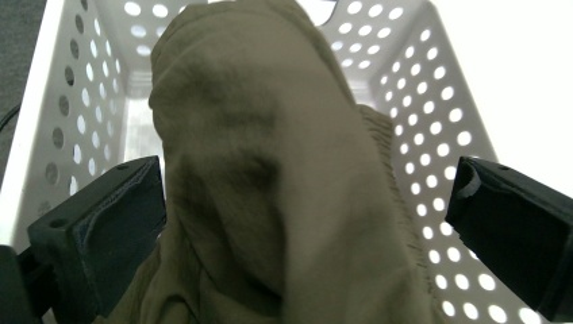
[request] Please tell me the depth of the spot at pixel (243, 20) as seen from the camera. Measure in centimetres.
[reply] about 11.4 cm
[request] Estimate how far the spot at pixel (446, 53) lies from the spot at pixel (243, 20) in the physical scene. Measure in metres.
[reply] about 0.128 m
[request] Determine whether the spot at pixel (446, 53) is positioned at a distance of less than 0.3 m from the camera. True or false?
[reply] true
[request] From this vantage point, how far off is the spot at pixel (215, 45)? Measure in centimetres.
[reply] about 10.6 cm
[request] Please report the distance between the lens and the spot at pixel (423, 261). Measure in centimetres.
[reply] about 18.8 cm
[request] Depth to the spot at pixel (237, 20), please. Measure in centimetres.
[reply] about 11.3 cm
